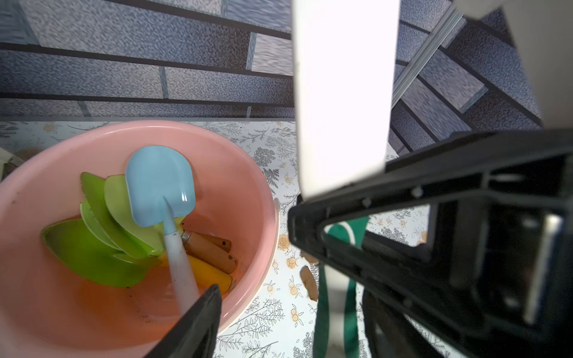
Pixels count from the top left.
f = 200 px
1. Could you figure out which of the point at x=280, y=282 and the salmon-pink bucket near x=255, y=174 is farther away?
point at x=280, y=282
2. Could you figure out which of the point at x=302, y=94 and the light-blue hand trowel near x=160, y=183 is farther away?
light-blue hand trowel near x=160, y=183
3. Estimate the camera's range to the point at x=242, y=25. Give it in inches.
16.5
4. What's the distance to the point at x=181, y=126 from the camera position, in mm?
225
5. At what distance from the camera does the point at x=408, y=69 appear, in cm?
70.6
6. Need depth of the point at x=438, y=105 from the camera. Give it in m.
0.663
